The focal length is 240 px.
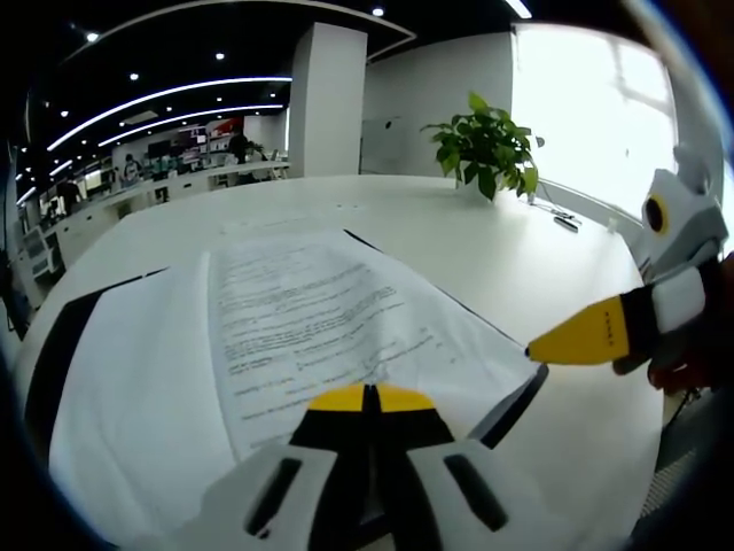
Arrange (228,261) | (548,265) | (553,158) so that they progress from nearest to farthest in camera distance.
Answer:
(228,261)
(548,265)
(553,158)

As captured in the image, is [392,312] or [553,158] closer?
[392,312]

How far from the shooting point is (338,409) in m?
0.08

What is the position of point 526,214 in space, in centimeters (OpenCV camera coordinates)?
(53.1, -20.7, 67.1)

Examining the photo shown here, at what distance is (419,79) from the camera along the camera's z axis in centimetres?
233.9

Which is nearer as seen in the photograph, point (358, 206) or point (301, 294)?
point (301, 294)

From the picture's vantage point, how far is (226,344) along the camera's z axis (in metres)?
0.13

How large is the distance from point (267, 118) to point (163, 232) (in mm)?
6740

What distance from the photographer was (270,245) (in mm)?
263

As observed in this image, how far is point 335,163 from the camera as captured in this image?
2626mm

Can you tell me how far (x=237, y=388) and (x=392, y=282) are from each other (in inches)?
5.75

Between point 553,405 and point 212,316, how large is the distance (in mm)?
254

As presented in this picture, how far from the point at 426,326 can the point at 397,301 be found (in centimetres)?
3.3

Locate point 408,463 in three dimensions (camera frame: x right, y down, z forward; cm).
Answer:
(1.1, 5.3, 5.2)

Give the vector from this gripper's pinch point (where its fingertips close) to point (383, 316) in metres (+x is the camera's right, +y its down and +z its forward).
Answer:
(0.006, -0.030, 0.053)

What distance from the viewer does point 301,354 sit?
0.13 metres

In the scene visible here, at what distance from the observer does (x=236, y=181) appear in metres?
3.71

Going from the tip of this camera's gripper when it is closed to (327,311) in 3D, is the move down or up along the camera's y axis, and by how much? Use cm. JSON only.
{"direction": "up", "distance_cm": 3.3}

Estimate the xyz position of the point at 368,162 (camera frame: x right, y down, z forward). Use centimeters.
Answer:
(-1.2, -171.2, 338.1)

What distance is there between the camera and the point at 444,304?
0.18 meters

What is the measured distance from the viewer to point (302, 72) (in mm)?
2001

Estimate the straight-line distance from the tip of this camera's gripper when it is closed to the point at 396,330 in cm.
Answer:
4.9

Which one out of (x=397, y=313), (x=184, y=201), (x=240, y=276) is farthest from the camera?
(x=184, y=201)

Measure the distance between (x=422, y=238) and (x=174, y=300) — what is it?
0.33 meters

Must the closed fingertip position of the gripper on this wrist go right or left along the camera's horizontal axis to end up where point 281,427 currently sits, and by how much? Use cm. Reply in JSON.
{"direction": "left", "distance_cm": 4.5}

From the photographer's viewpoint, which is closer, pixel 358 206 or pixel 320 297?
pixel 320 297

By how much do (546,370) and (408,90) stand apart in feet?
11.50
